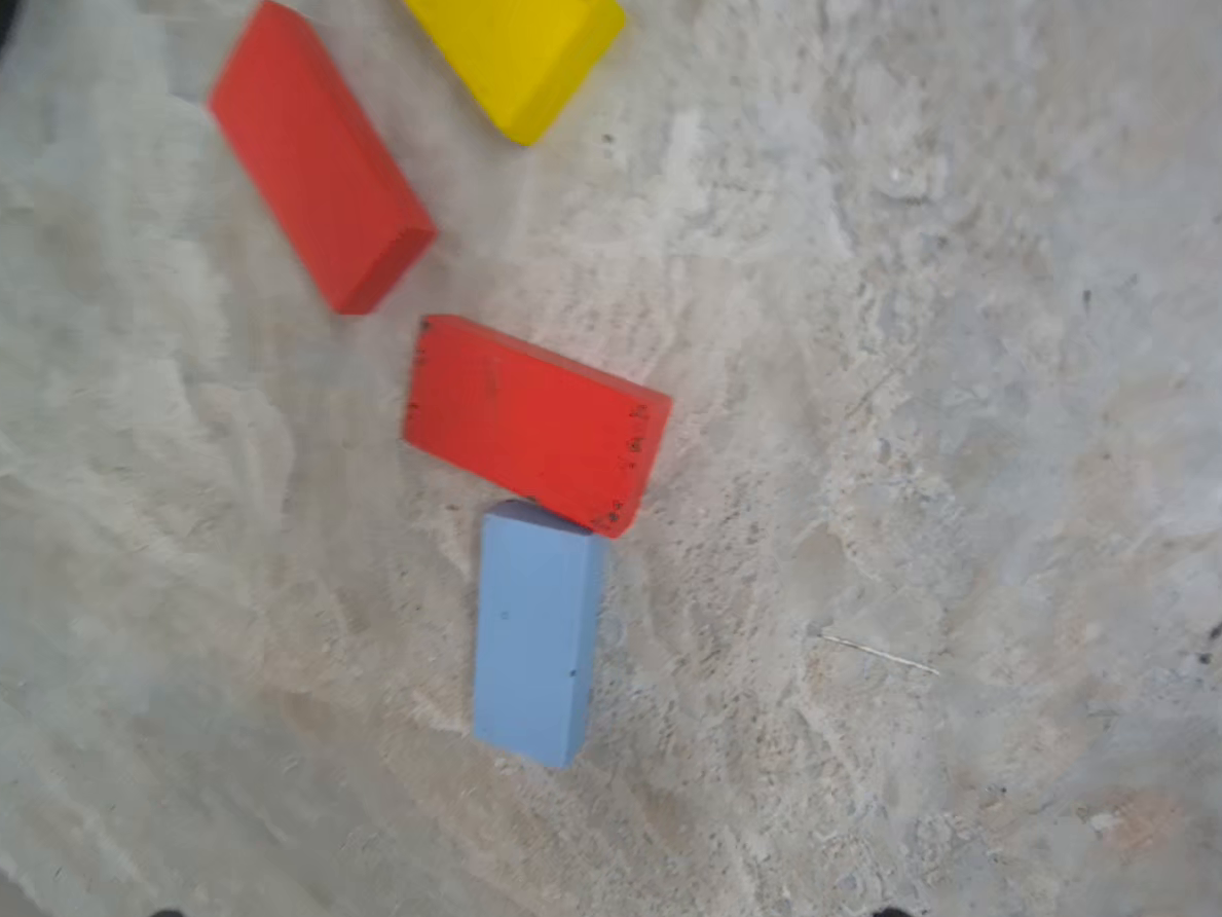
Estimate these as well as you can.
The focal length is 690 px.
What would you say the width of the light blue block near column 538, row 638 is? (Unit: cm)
about 3.0 cm
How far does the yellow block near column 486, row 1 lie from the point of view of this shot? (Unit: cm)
about 13.0 cm
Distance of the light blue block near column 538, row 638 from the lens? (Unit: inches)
about 6.6 in
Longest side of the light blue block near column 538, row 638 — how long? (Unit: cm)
about 6.2 cm
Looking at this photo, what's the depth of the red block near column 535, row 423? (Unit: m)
about 0.152 m
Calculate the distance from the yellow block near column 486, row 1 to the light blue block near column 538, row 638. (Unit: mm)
about 124 mm
